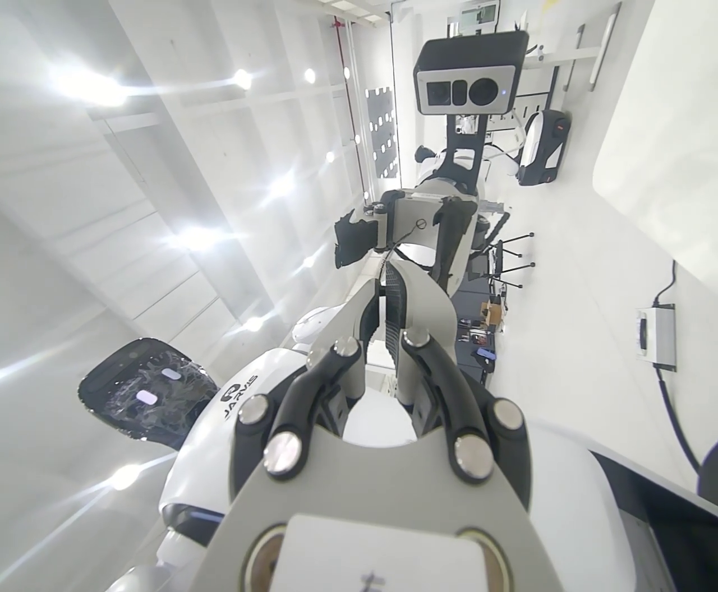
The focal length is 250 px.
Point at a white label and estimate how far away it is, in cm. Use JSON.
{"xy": [325, 554], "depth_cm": 4.4}
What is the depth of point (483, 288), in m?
4.696
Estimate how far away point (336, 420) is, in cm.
8.0
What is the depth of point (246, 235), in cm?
471.8
